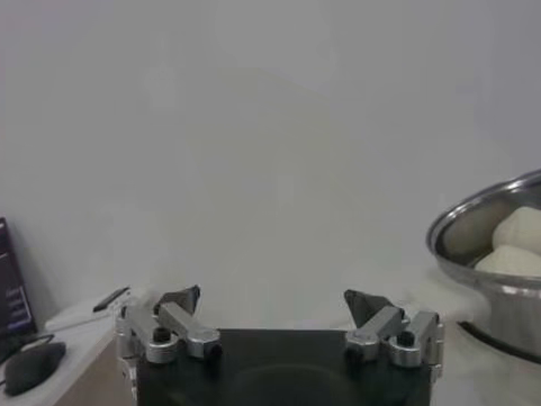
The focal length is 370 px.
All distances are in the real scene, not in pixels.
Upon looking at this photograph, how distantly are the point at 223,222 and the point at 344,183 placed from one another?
245 mm

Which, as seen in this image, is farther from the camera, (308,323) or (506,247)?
(308,323)

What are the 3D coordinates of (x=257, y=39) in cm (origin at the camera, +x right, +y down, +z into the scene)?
(-2.6, -30.0, 68.6)

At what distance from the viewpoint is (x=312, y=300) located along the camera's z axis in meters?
0.730

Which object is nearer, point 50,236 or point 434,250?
point 434,250

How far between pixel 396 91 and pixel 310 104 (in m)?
0.153

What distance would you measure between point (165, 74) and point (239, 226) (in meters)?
0.325

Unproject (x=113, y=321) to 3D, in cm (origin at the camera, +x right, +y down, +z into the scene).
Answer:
(-27.4, 20.5, 63.1)

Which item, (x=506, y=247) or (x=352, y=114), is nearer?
(x=506, y=247)

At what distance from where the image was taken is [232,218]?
727 millimetres

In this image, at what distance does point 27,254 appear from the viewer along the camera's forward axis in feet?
2.560

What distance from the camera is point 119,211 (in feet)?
2.455

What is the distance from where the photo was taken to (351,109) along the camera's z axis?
684 millimetres

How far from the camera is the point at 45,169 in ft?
2.476

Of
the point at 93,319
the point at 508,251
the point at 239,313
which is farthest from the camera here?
the point at 239,313

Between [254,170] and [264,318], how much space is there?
0.297 meters

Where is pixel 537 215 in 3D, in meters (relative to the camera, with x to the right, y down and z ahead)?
(0.306, 0.014, 0.433)

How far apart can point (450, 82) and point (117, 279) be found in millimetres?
744

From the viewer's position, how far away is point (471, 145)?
67.2cm

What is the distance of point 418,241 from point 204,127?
46.0 cm

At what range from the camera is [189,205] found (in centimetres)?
73.3

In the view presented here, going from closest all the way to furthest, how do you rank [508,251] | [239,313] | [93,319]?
[508,251], [93,319], [239,313]

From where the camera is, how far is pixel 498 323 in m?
0.303
